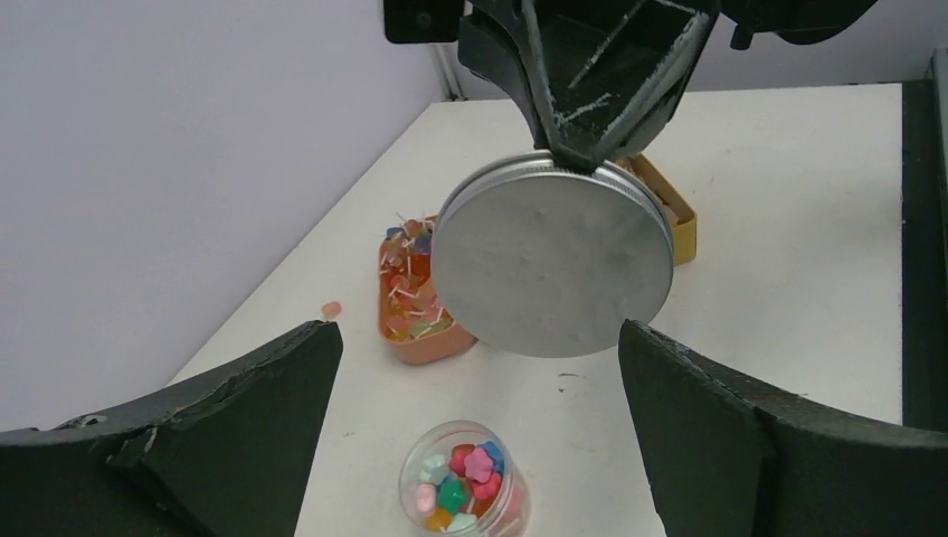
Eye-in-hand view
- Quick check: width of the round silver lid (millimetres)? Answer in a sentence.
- A grasp on the round silver lid requires a jaw opening of about 80 mm.
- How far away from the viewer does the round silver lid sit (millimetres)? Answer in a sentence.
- Relative to the camera, the round silver lid sits at a depth of 164 mm.
